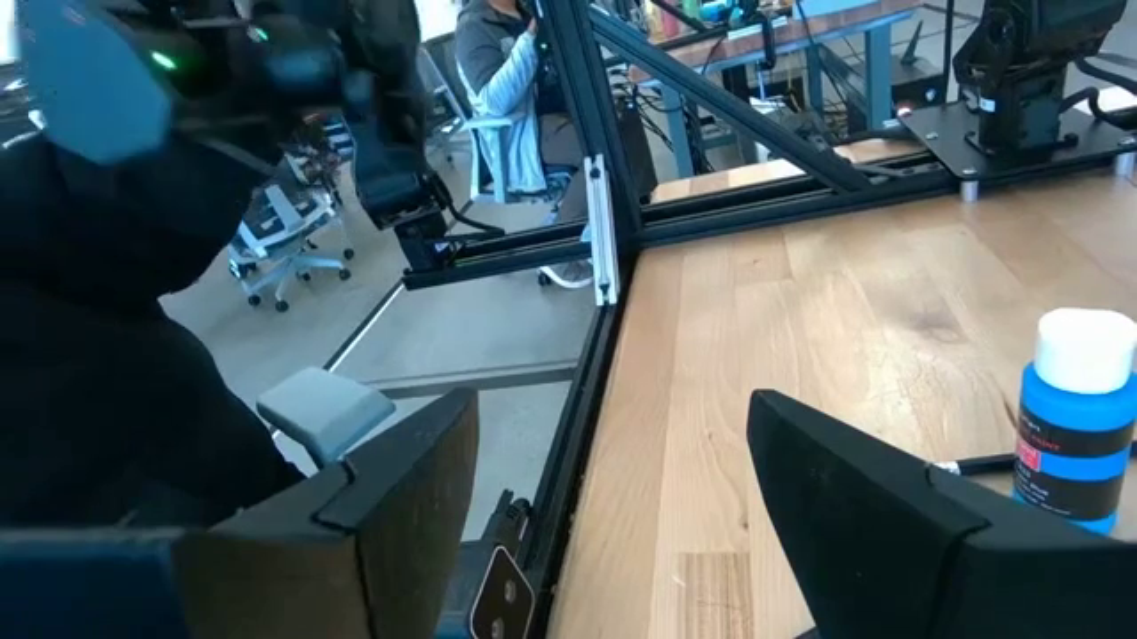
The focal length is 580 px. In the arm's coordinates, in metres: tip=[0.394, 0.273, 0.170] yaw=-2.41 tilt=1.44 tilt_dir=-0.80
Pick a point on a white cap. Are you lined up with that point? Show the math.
White cap: at (1088, 338)
Where the gripper would land if lowered vertically: below the picture
Gap right in the picture ≈ 0.154 m
Gap up in the picture ≈ 0.088 m
Picture right, in the arm's axes = (cos(yaw), sin(yaw)) = (cos(-2.41), sin(-2.41)) = (-0.744, -0.668)
Picture up, in the arm's axes = (-sin(yaw), cos(yaw)) = (0.668, -0.744)
Move = gap right × picture right + gap up × picture up = 0.154 × (-0.744, -0.668) + 0.088 × (0.668, -0.744) = (-0.056, -0.168) m
New position = tip + move = (0.394, 0.273) + (-0.056, -0.168) = (0.338, 0.105) m
Length of the move = √((-0.056)² + (-0.168)²) = 0.177 m
Lined up (within 0.02 m)? 0.177 ≥ 0.02, so no
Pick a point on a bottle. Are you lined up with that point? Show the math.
Bottle: at (1079, 384)
Where the gripper would land if lowered vertically: below the picture
Gap right in the picture ≈ 0.150 m
Gap up in the picture ≈ 0.085 m
Picture right, in the arm's axes = (cos(yaw), sin(yaw)) = (cos(-2.41), sin(-2.41)) = (-0.744, -0.668)
Picture up, in the arm's axes = (-sin(yaw), cos(yaw)) = (0.668, -0.744)
Move = gap right × picture right + gap up × picture up = 0.150 × (-0.744, -0.668) + 0.085 × (0.668, -0.744) = (-0.055, -0.163) m
New position = tip + move = (0.394, 0.273) + (-0.055, -0.163) = (0.339, 0.110) m
Length of the move = √((-0.055)² + (-0.163)²) = 0.172 m
Lined up (within 0.02 m)? 0.172 ≥ 0.02, so no
